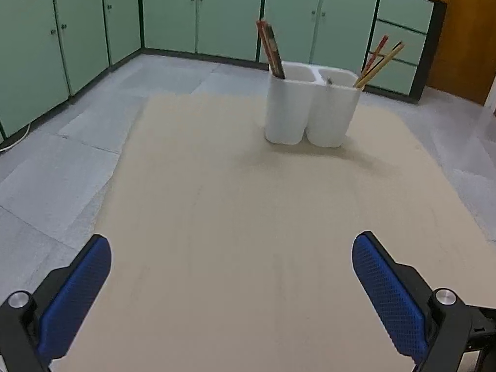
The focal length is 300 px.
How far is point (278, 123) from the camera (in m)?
0.485
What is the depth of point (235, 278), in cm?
30.7
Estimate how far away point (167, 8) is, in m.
2.009
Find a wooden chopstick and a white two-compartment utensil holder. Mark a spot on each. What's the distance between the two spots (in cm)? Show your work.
Wooden chopstick: pixel (396, 51), depth ≈ 38.2 cm
White two-compartment utensil holder: pixel (290, 97), depth ≈ 44.8 cm
Offset in the image plane ≈ 17.0 cm
Depth offset = 44.8 − 38.2 = 6.6 cm
Straight-line distance = √(offset in the image plane² + depth offset²) = √(17.0² + 6.6²) = 18.2 cm
